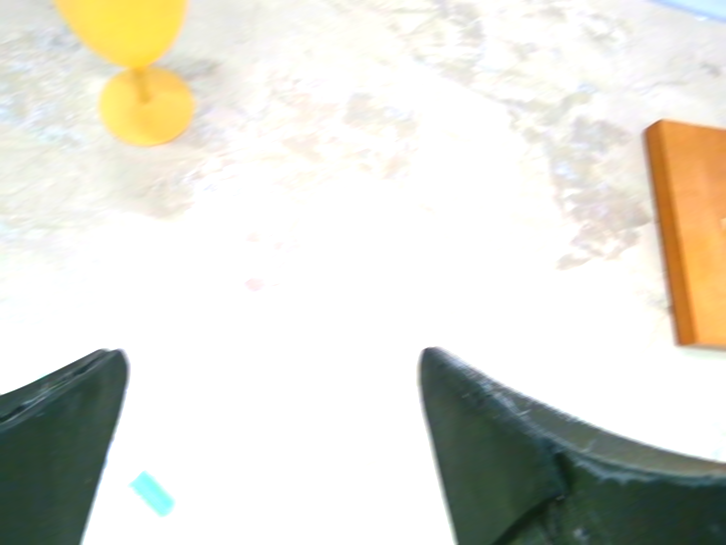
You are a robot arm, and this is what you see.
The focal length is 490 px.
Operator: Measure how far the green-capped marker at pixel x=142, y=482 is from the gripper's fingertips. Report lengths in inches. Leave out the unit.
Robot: 8.5
